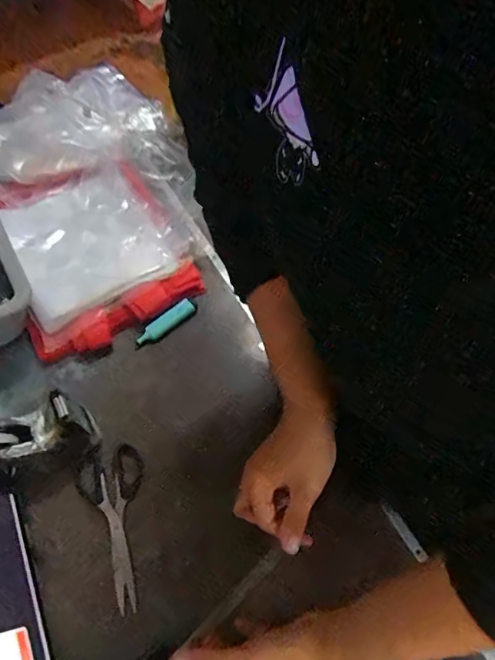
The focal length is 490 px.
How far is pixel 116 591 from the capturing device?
1.759ft

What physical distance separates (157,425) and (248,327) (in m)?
0.195

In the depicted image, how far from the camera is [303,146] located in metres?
0.270

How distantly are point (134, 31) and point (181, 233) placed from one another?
0.583 meters

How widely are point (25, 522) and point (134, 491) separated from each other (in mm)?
130

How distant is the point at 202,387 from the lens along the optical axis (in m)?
0.692

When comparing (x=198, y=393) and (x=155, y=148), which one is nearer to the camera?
(x=198, y=393)

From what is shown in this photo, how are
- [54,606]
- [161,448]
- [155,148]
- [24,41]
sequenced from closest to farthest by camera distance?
[54,606]
[161,448]
[155,148]
[24,41]

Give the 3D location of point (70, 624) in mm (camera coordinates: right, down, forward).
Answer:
(-201, 332, 510)

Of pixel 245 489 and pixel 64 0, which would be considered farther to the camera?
pixel 64 0

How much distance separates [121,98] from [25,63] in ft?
1.660

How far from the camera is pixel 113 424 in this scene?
648 millimetres

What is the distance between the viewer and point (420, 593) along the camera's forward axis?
15.04 inches

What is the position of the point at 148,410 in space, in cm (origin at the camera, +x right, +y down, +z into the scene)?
(-13.7, 11.3, 66.8)

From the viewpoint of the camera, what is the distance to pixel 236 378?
69.9cm

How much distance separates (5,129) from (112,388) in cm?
49.2

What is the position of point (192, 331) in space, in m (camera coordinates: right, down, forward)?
(-0.082, 0.005, 0.726)

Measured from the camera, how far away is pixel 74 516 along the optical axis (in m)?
0.575

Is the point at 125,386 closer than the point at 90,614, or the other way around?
the point at 90,614

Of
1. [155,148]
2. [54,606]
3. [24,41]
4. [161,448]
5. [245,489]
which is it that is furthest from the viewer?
[24,41]

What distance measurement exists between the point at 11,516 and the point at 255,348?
38.3cm

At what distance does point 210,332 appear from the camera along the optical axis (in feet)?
2.384

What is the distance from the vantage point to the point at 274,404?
67.2cm
